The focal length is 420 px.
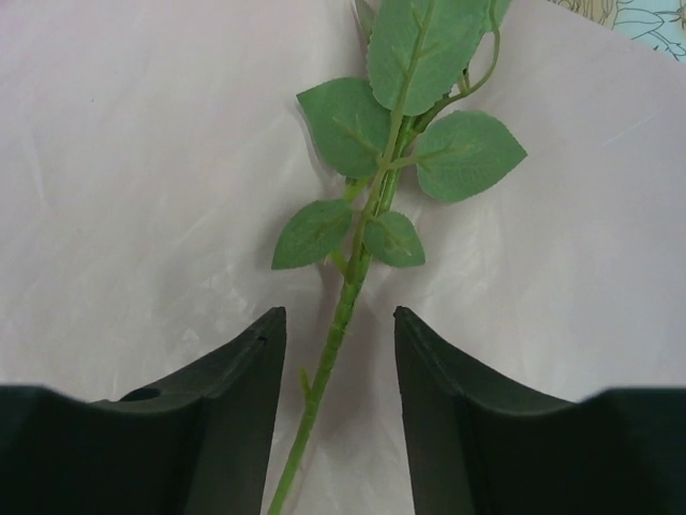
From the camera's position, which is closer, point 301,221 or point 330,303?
point 301,221

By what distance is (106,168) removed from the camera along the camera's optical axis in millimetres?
172

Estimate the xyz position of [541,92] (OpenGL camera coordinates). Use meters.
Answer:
(0.081, 0.069, -0.170)

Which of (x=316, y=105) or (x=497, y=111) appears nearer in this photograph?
(x=316, y=105)

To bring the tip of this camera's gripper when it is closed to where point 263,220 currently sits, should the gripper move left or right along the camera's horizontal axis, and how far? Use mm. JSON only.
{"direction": "left", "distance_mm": 31}

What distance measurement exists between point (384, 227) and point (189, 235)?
0.082 metres

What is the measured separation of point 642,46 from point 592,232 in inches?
3.07

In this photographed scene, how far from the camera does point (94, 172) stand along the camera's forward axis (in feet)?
0.566

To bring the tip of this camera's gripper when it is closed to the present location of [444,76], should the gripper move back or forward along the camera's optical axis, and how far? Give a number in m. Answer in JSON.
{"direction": "back", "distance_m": 0.023}

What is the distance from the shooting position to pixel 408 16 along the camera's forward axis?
0.119 m

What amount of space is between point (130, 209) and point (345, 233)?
9.3cm

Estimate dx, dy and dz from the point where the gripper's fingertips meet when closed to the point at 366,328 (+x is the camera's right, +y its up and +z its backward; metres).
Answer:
(0.011, -0.008, -0.023)

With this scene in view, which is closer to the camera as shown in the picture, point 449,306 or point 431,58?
point 431,58

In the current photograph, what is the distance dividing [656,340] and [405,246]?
114mm

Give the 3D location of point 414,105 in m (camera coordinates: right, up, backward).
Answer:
(0.022, 0.048, -0.129)

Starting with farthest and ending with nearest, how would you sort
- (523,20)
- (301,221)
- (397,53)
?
(523,20) > (301,221) > (397,53)

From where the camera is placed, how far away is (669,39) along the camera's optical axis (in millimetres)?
169

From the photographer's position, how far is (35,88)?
17.2cm

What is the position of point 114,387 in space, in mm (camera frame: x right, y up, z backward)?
(-96, -52, -174)

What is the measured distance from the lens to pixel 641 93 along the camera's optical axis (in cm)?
17.0

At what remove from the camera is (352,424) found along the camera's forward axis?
0.174 meters

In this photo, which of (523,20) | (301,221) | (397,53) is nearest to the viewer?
(397,53)

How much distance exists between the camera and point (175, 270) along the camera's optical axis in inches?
6.82

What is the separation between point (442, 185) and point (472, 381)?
0.263 ft

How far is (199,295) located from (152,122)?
0.074 m

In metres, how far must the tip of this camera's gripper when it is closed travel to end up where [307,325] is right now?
0.028

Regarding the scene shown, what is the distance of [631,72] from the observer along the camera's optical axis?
0.169 meters
